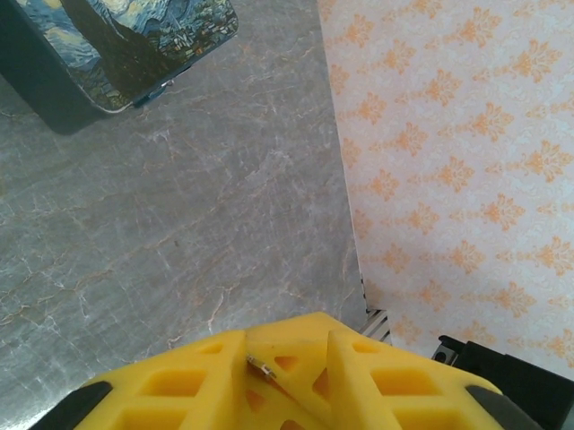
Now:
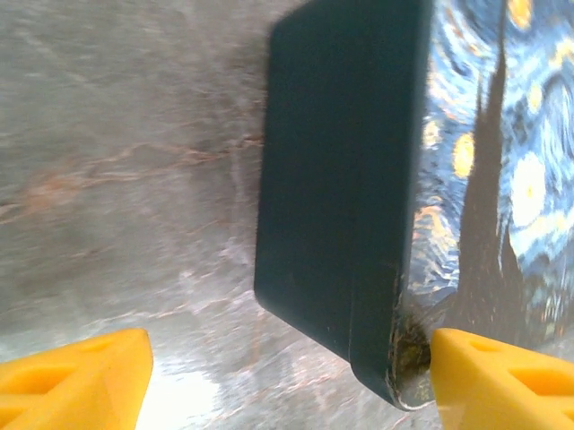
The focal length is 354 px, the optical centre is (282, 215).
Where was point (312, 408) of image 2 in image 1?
[72, 227]
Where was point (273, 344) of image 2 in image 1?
[18, 182]
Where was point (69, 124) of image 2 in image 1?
out of view
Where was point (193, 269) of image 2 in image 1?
out of view
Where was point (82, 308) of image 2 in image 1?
out of view
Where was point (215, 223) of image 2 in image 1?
out of view
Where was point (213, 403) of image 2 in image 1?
out of view
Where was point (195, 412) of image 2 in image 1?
out of view
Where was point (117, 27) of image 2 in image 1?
out of view
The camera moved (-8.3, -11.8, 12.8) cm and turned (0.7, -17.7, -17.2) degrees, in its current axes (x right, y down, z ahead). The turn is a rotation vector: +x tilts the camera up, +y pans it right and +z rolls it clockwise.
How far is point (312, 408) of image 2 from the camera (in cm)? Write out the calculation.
In image 1: (72, 227)
Lens distortion: small
Without the rotation = (72, 227) rotated by (-0.7, 17.7, 17.2) degrees = (203, 189)
Parallax in y = 189 - 408 = -219 px
Pixels from centre = 189 - 215 = -26 px
Depth = (focal length * move down - pixels from centre * move ahead) / parallax = (354 * (-11.8) - (-26) * 12.8) / (-219) = (-4177.2 - (-332.8)) / (-219) = -3844.4 / (-219) = 17.6 cm
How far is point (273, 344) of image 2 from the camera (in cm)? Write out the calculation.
In image 1: (18, 182)
Lens distortion: small
Without the rotation = (18, 182) rotated by (-0.7, 17.7, 17.2) degrees = (176, 140)
Parallax in y = 140 - 344 = -204 px
Pixels from centre = 140 - 215 = -75 px
Depth = (focal length * move down - pixels from centre * move ahead) / parallax = (354 * (-11.8) - (-75) * 12.8) / (-204) = (-4177.2 - (-960)) / (-204) = -3217.2 / (-204) = 15.8 cm
